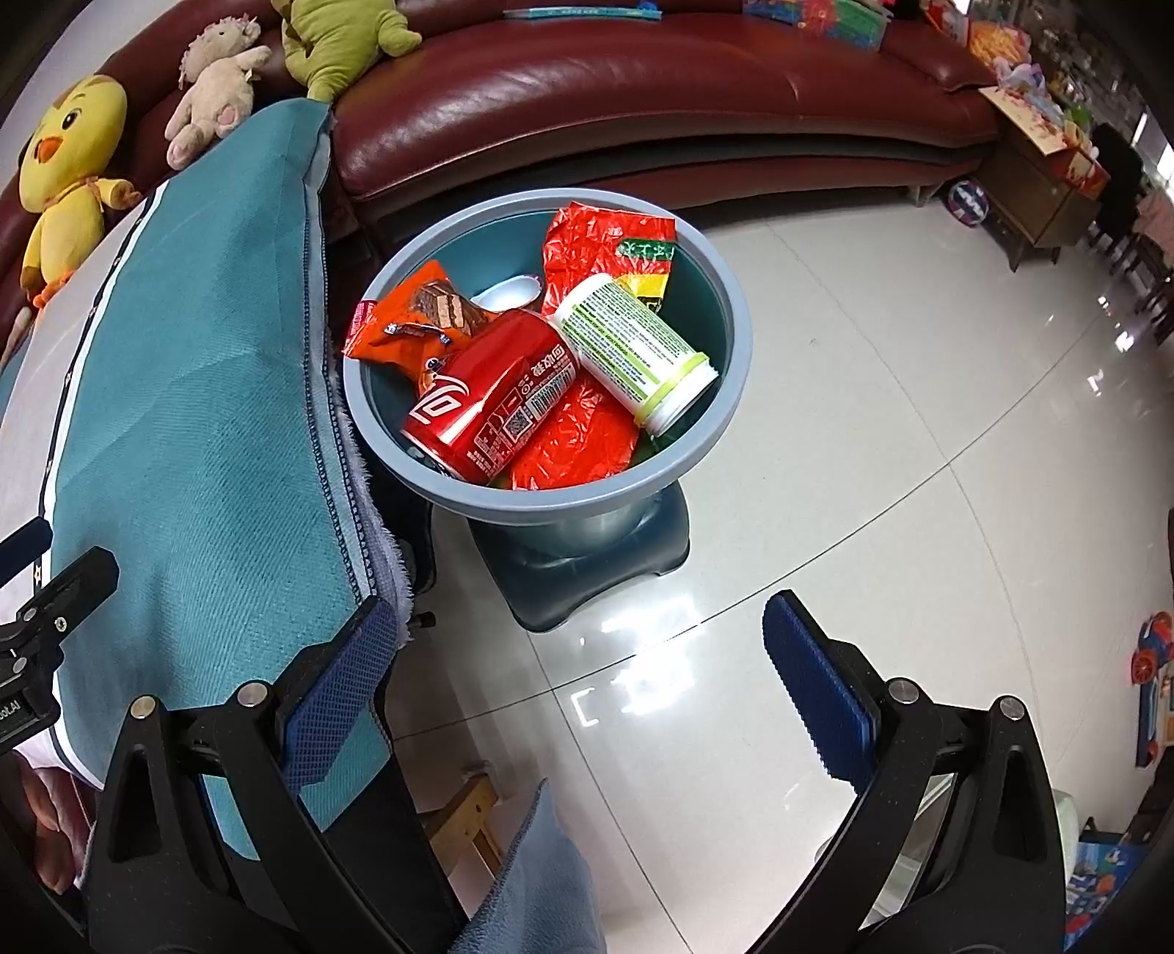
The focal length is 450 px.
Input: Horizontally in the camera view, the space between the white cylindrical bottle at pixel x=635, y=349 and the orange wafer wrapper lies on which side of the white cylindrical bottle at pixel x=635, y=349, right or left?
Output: left
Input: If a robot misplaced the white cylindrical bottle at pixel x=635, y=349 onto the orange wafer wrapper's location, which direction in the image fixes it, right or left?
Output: right
